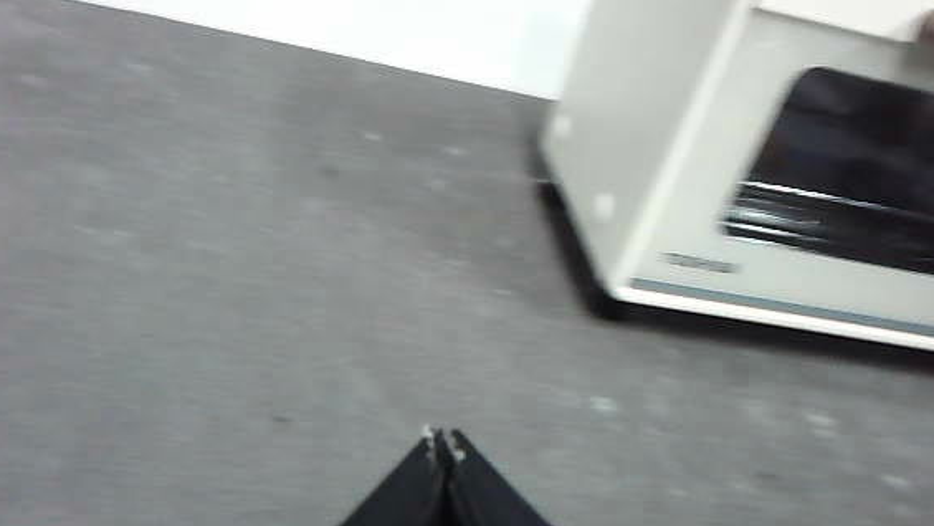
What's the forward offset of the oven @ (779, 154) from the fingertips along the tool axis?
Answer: Approximately 24.8 centimeters
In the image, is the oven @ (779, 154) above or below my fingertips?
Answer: Above
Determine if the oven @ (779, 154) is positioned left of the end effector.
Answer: No
